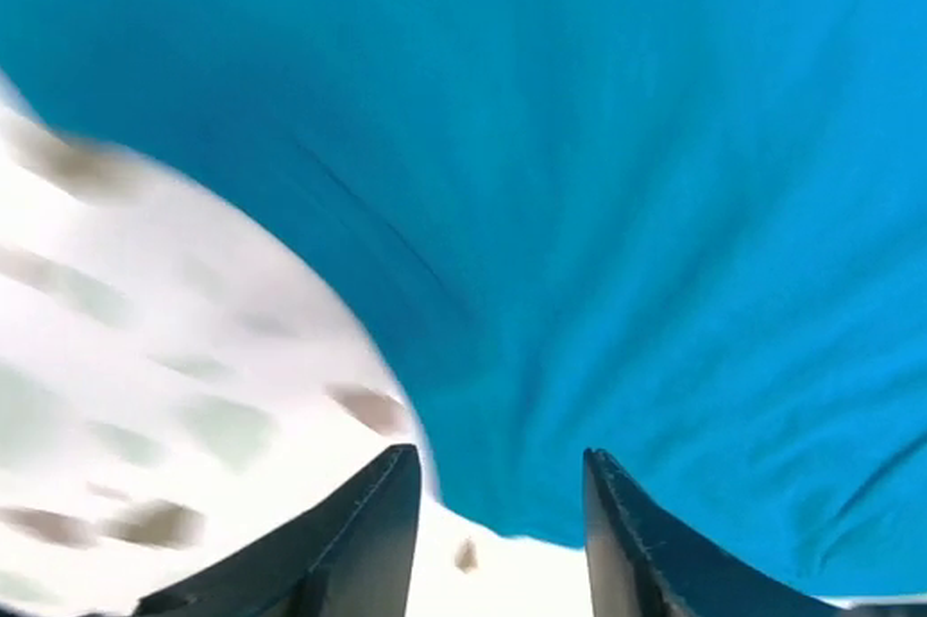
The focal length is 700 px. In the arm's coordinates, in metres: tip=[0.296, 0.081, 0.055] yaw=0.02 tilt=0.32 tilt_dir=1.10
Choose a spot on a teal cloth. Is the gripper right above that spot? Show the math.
Teal cloth: at (714, 195)
Going straight down, the gripper lands at: (478, 344)
Gap right in the image ≈ 0.061 m
Gap up in the image ≈ 0.039 m
Image right, in the arm's axes = (cos(yaw), sin(yaw)) = (cos(0.02), sin(0.02)) = (1.000, 0.020)
Image up, in the arm's axes = (-sin(yaw), cos(yaw)) = (-0.020, 1.000)
Move = gap right × image right + gap up × image up = 0.061 × (1.000, 0.020) + 0.039 × (-0.020, 1.000) = (0.060, 0.040) m
Goal = tip + move = (0.296, 0.081) + (0.060, 0.040) = (0.356, 0.121) m
Length of the move = √(0.060² + 0.040²) = 0.072 m
Lined up (within 0.02 m)? 0.072 ≥ 0.02, so no
